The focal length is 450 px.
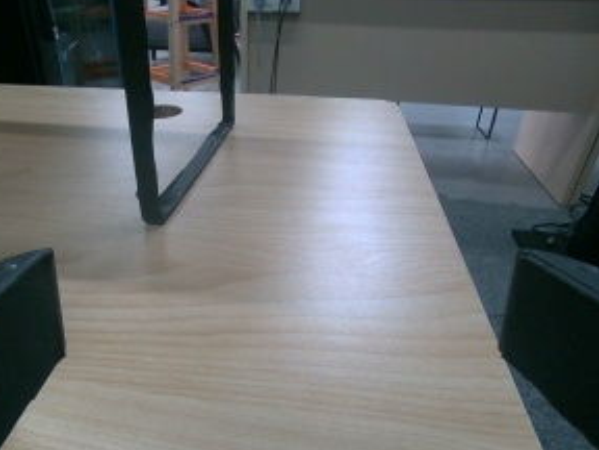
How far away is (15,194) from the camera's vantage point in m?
0.282

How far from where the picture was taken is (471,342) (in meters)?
0.197

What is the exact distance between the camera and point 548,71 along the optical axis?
57.94 inches

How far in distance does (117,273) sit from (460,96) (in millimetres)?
1516

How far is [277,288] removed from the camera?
218 millimetres

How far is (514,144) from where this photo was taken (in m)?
2.175

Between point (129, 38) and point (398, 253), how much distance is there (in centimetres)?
17.2

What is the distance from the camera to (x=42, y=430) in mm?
141

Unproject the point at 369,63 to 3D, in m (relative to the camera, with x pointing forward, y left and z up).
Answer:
(1.513, -0.219, 0.520)

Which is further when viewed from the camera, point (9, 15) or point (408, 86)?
point (408, 86)

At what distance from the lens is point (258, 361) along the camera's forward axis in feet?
0.583

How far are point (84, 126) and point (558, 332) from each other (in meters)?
0.417

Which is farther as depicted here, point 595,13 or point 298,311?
point 595,13

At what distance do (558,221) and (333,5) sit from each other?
3.244 feet

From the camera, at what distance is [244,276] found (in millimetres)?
225

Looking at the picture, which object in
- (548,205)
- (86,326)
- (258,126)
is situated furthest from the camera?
(548,205)

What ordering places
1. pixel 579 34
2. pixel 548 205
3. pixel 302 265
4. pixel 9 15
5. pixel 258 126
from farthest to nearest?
1. pixel 548 205
2. pixel 579 34
3. pixel 9 15
4. pixel 258 126
5. pixel 302 265

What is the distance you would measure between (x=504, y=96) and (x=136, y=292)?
61.37 inches

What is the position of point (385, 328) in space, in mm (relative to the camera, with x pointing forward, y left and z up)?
(200, -36, -44)

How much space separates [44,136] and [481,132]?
7.448 feet

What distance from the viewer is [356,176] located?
339 millimetres

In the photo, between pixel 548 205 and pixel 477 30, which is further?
pixel 548 205

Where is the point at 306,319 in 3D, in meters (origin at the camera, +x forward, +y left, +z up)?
(0.201, -0.003, -0.042)
